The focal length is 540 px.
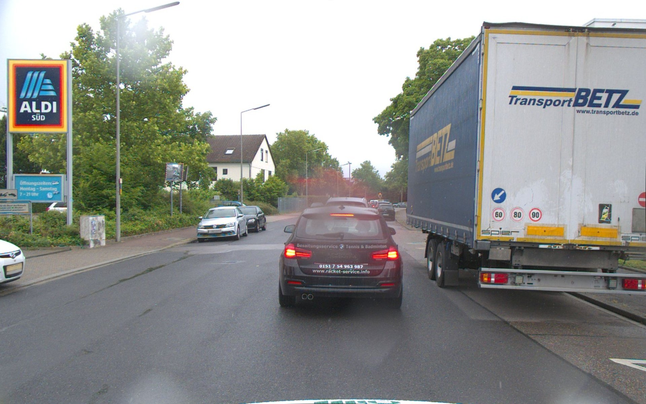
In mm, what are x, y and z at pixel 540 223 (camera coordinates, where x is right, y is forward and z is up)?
(2909, 7463, -324)

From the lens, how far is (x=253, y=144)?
72.7 metres

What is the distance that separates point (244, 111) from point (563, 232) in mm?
39055

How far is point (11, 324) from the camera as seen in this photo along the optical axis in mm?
7296

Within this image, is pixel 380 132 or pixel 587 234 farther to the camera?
pixel 380 132

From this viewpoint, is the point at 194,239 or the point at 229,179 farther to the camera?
the point at 229,179

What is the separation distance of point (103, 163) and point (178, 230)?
5.21m

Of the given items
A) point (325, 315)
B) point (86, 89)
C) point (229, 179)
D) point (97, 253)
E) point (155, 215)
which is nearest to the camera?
point (325, 315)

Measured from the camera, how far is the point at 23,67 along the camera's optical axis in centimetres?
1921

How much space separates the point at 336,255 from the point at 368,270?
0.45 metres

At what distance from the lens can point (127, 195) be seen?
25506 millimetres

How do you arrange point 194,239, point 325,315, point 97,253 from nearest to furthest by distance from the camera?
1. point 325,315
2. point 97,253
3. point 194,239

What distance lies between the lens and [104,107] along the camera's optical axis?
98.2 ft

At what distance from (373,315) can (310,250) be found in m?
1.14

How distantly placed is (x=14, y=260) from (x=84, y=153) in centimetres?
1701

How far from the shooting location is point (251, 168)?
69.4m

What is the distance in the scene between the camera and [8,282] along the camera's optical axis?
32.9 ft

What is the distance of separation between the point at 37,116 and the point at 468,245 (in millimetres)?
16599

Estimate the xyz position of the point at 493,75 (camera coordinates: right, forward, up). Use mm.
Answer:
(2186, 7204, 1554)

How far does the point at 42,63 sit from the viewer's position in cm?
1905

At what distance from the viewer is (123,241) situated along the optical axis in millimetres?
21043

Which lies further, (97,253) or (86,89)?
(86,89)

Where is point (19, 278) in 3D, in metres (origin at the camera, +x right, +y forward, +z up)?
(-5.86, 10.31, -1.44)
